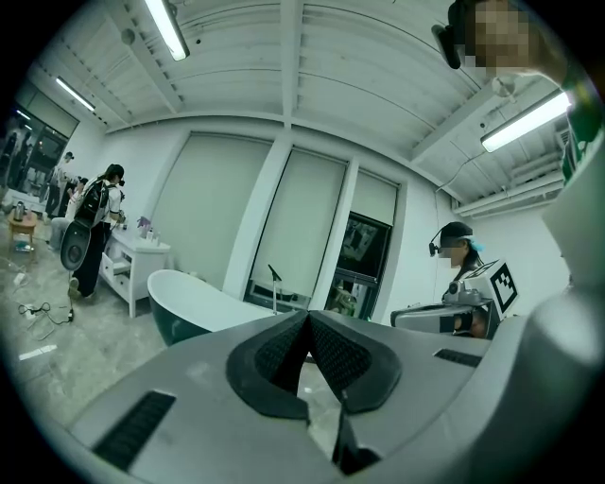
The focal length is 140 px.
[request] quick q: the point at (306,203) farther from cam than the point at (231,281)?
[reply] yep
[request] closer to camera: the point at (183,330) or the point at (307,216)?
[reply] the point at (183,330)
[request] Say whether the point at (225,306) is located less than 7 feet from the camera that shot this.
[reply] yep
